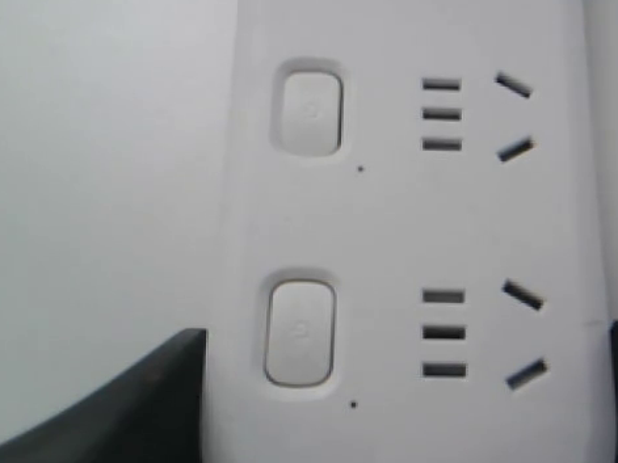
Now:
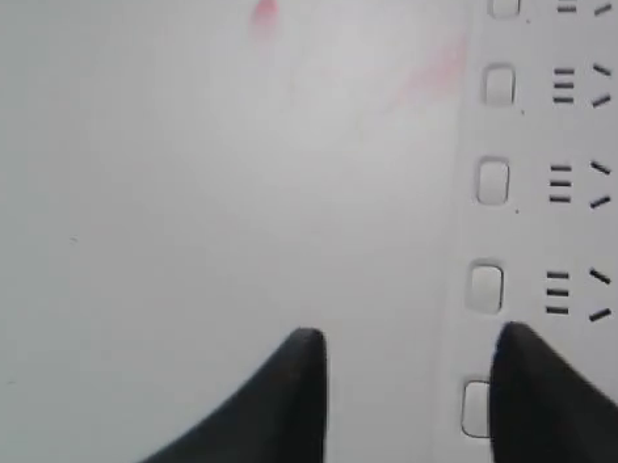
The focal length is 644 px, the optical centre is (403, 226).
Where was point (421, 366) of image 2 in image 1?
[190, 274]
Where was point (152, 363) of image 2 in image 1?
out of view
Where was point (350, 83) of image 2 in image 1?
out of view
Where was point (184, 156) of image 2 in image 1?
out of view
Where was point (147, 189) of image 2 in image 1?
out of view
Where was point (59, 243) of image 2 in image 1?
out of view
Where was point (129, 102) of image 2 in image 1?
out of view
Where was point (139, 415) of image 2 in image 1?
out of view
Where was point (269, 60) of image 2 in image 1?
out of view
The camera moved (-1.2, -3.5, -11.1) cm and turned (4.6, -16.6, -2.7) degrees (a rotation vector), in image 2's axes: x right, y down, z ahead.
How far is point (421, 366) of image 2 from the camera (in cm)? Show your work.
In image 1: (190, 274)
Lens distortion: small
Corrected for the turn = (190, 274) rotated by (-4.6, 16.6, 2.7) degrees = (380, 318)
Parallax in y = 318 − 366 = -48 px
Pixels from centre = 318 − 226 = 92 px
Depth = (focal length × move down − pixels from centre × move ahead) ÷ parallax = (644 × (-3.5) − 92 × (-11.1)) ÷ (-48) = (-2254 − (-1021.2)) ÷ (-48) = -1232.8 ÷ (-48) = 25.7 cm
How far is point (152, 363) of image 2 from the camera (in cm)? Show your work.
In image 1: out of view, so can't triangulate
Estimated depth ≈ 27.1 cm
